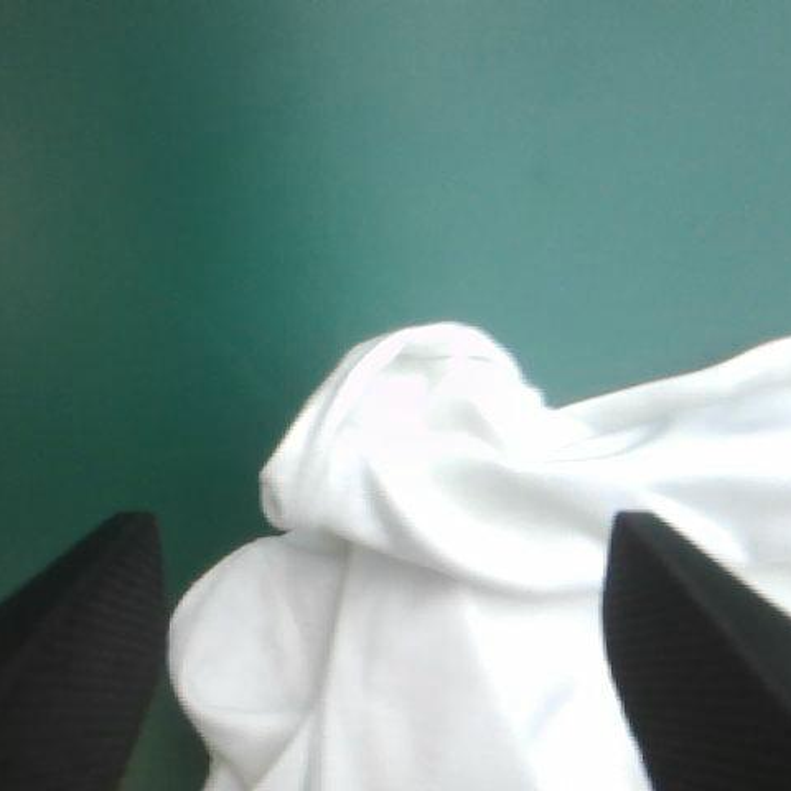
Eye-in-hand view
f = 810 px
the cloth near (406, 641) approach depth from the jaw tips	8.8 centimeters
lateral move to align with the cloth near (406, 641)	0.6 centimeters to the right
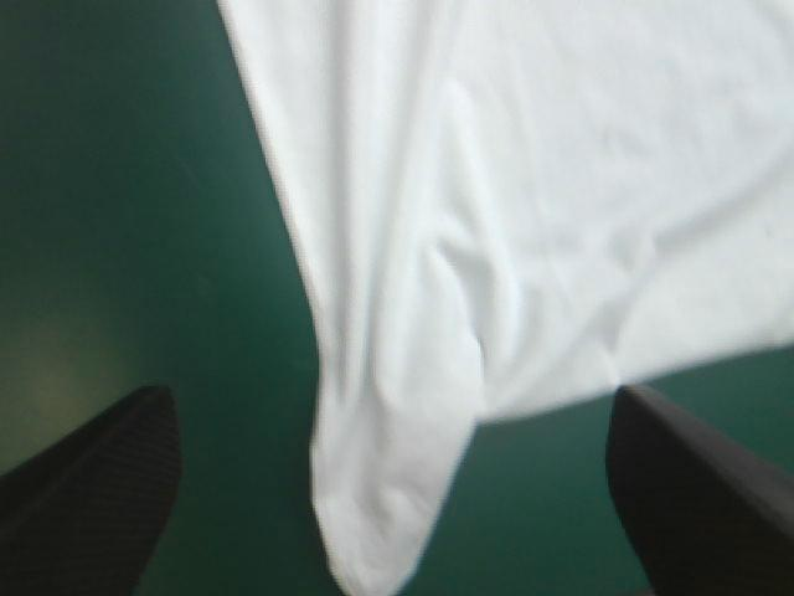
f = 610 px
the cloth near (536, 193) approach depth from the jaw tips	16.2 centimeters
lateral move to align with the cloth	6.3 centimeters to the right
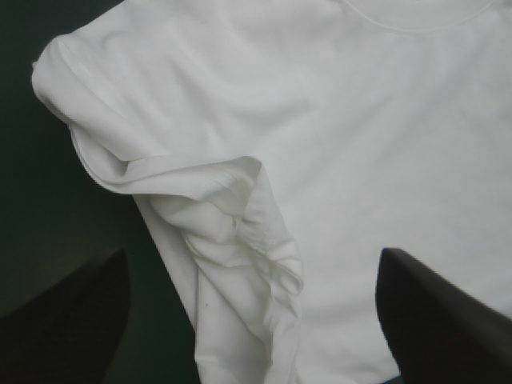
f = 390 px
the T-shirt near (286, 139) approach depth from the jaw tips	15.9 centimeters
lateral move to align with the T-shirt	2.3 centimeters to the right
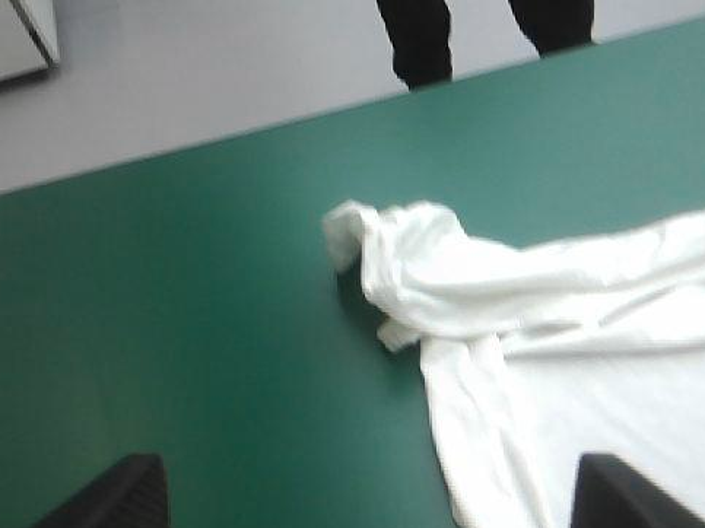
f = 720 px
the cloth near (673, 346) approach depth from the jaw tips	37.0 centimeters
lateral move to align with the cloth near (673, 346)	21.8 centimeters to the right
